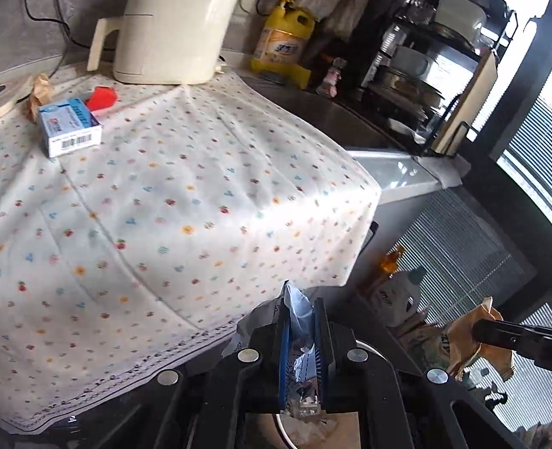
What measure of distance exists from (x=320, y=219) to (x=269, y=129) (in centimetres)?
15.5

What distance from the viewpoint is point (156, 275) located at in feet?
0.61

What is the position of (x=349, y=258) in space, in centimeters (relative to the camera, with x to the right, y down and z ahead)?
(11.0, 5.0, 37.8)

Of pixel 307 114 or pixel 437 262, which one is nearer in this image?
pixel 307 114

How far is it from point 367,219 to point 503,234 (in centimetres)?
59.7

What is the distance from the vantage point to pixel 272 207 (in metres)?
0.24

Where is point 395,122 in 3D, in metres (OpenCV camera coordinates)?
(0.254, -0.226, 0.497)

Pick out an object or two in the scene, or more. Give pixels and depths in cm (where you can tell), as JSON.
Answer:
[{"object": "dotted tablecloth", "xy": [173, 206], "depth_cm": 19.9}, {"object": "blue-white box", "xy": [69, 128]}, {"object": "crumpled brown paper", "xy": [41, 91]}, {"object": "round white-rimmed bin", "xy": [300, 448]}]

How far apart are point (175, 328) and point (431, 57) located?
3.308 feet

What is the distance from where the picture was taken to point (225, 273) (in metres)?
0.24

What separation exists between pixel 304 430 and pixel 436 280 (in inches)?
26.38

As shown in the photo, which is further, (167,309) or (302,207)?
(302,207)

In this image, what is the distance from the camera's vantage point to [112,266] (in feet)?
0.51

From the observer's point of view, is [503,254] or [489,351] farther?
[503,254]

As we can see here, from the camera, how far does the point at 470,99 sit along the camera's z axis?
1.378 feet

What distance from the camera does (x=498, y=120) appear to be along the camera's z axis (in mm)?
499

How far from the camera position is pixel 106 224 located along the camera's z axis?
16.5 cm

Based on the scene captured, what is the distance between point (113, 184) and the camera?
197 millimetres
